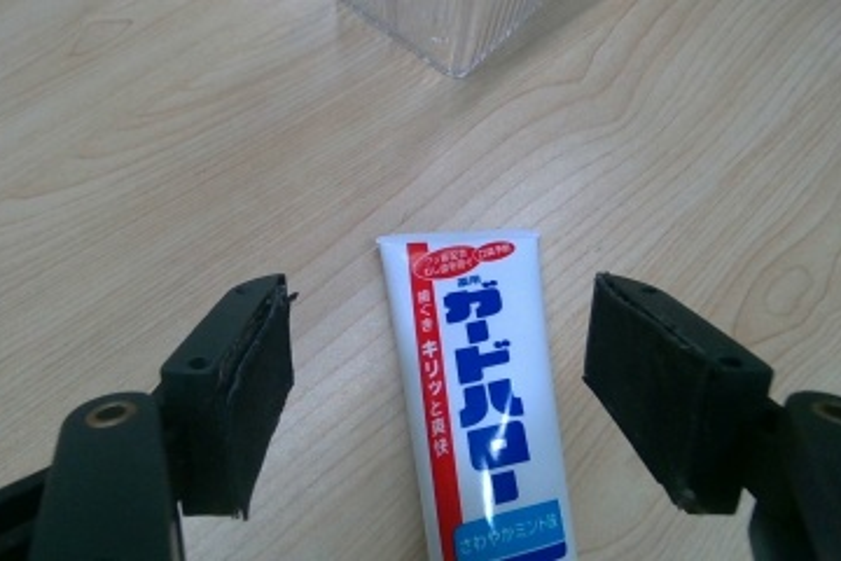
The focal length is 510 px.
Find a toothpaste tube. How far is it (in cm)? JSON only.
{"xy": [466, 286], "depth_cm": 17.5}
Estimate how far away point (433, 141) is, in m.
0.21
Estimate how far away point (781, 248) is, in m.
0.20
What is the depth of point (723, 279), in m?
0.19
